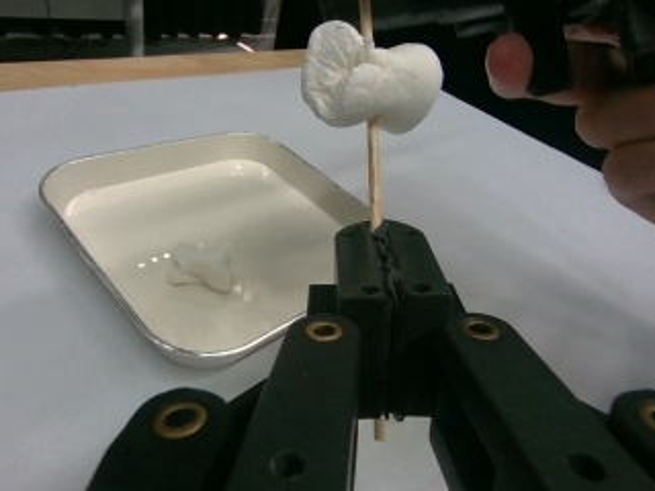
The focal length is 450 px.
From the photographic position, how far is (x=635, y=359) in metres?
0.254

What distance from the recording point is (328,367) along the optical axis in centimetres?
6.3

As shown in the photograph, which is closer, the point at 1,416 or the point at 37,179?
the point at 1,416

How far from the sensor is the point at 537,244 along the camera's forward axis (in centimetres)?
32.8

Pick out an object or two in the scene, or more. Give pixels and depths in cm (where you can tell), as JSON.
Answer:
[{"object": "thin wooden skewer", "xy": [373, 179]}, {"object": "white metal tray", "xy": [93, 170], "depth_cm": 24.6}]

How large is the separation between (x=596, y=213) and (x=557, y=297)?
0.518 feet

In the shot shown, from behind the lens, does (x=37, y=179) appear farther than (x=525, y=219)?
No

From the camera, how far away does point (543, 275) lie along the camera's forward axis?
0.978ft

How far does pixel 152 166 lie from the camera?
0.270m

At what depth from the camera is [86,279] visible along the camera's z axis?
20.5 cm

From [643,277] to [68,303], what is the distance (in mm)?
375

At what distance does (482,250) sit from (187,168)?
204mm

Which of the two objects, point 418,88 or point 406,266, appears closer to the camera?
point 406,266

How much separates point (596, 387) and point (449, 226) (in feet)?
0.444

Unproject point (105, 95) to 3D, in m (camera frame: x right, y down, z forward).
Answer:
(-0.170, -0.115, 0.342)

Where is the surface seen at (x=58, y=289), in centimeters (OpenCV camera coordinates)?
(-11.9, 1.9, 19.7)

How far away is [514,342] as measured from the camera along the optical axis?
6.9 cm

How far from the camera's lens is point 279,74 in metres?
0.464
